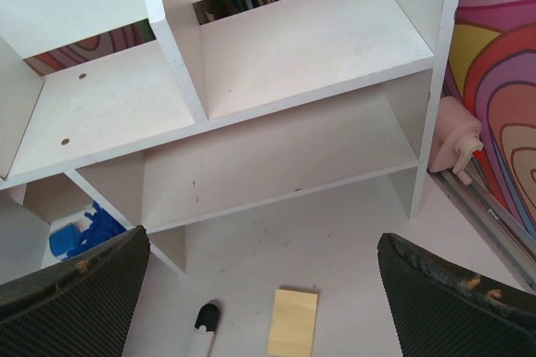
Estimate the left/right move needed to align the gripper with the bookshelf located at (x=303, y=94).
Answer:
2.9 centimetres right
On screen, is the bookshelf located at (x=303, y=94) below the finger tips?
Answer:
no
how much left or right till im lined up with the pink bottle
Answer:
23.9 centimetres right
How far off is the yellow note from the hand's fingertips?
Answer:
31.5 centimetres
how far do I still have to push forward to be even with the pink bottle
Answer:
26.9 centimetres
